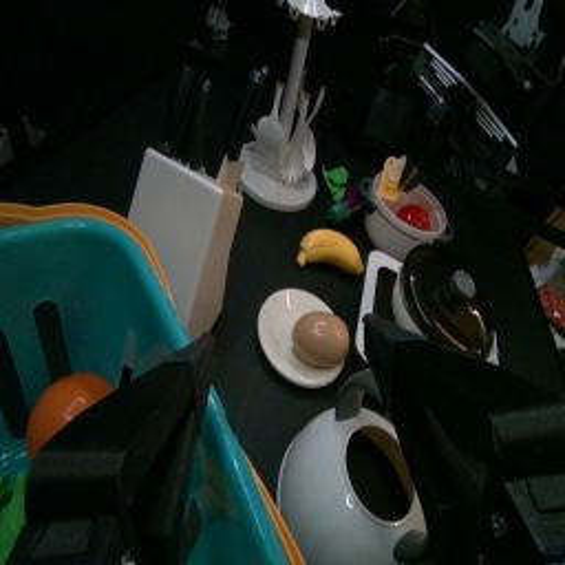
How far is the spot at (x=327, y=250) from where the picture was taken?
40.3 cm
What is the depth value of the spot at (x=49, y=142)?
39.4 cm
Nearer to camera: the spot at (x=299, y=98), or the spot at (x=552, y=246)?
the spot at (x=299, y=98)
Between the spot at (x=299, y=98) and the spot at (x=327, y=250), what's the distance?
15.6 cm
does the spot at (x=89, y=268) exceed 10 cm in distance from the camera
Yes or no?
yes
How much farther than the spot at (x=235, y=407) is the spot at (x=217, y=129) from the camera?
25.1 cm
